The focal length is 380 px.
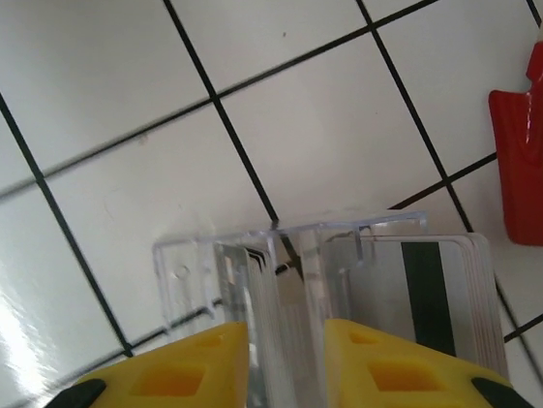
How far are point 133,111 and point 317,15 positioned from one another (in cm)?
11.6

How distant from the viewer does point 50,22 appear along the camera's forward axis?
7.86 inches

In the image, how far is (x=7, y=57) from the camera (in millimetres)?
197

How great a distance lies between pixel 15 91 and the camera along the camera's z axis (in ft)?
0.648

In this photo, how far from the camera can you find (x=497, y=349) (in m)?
0.098

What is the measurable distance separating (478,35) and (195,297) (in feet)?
0.731

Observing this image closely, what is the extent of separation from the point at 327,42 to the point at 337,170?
73mm

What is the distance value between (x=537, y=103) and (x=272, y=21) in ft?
0.526

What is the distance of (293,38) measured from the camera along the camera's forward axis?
0.212 metres

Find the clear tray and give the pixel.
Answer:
[191, 264]

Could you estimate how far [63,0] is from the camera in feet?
0.658

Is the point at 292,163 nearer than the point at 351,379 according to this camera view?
No

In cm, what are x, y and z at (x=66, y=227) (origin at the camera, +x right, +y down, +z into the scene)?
(-10.6, 1.2, 19.9)

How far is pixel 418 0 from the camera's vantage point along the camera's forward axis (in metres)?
0.220

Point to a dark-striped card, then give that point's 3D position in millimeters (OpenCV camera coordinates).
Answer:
(435,293), at (46, 25, 106)

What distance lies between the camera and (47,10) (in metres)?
0.200

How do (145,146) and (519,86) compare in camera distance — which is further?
(519,86)

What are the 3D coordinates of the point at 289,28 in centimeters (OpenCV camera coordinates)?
(1.0, -9.8, 21.2)

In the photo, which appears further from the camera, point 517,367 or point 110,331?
point 517,367
